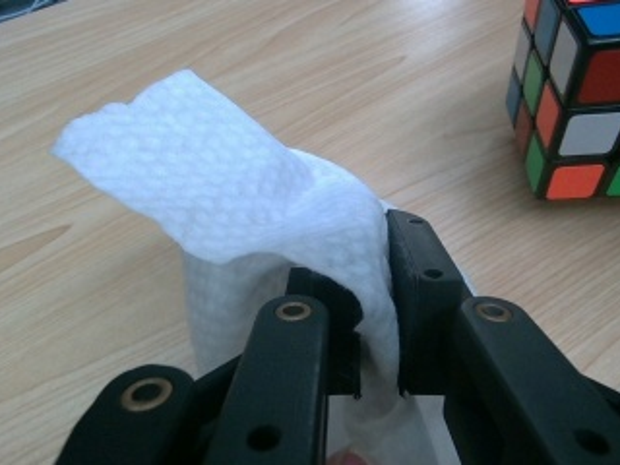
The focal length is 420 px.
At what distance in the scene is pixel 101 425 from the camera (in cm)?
5.2

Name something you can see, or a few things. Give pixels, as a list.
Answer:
- soft wipe (237, 223)

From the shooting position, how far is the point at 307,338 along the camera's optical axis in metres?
0.07

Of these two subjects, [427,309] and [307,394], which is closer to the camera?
[307,394]

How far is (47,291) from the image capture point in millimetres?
157

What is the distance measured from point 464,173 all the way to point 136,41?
203mm

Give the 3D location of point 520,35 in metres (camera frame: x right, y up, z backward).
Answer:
(0.074, 0.069, -0.144)

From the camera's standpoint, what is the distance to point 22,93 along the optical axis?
231mm

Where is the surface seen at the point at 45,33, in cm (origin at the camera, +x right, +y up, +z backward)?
(-16.3, 12.3, -26.6)

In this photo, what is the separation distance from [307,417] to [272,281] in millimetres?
47

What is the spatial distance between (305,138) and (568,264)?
0.381 feet

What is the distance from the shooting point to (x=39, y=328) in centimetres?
14.9

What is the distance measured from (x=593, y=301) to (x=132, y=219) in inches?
6.72

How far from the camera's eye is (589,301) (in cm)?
13.2

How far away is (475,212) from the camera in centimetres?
15.7

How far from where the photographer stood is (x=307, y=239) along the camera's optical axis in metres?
0.09

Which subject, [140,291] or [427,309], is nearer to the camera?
[427,309]

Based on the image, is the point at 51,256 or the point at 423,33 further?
the point at 423,33
